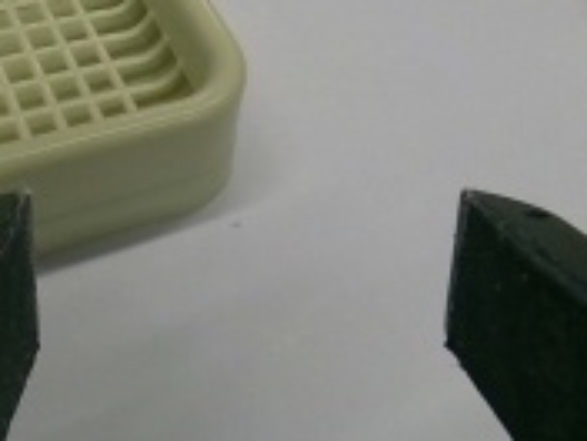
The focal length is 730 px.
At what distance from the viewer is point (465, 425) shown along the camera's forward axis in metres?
0.16

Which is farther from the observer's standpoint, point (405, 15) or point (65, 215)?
point (405, 15)

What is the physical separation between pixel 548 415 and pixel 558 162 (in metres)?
0.14

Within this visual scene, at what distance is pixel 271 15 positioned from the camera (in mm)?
226

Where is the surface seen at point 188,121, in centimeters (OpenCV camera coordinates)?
(-2.3, -2.1, 15.3)

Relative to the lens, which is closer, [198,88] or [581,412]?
[581,412]

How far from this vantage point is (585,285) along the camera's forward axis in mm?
81

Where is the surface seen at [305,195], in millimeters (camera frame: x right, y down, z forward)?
(2, -6, 188)

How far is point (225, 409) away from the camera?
0.15 metres

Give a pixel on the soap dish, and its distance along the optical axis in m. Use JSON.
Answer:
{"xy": [28, 35], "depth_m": 0.177}

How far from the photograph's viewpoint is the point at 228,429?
5.84 inches

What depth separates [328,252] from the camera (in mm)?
179

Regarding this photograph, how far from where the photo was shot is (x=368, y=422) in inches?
6.16

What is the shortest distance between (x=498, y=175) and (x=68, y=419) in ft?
0.43

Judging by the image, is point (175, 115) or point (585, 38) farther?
point (585, 38)

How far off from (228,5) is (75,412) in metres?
0.14

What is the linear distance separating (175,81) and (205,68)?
0.01m

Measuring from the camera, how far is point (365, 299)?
0.571ft
